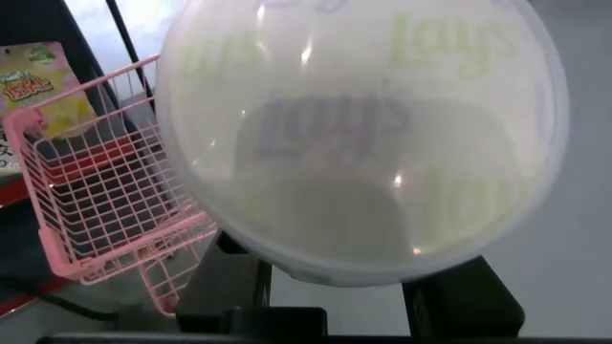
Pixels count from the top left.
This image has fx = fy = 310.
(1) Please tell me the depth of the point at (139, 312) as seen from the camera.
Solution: 97.6 centimeters
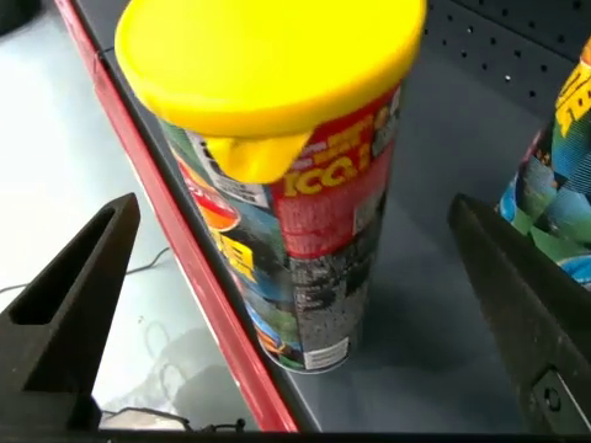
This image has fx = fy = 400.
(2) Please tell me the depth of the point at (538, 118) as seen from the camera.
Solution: 34.8 centimeters
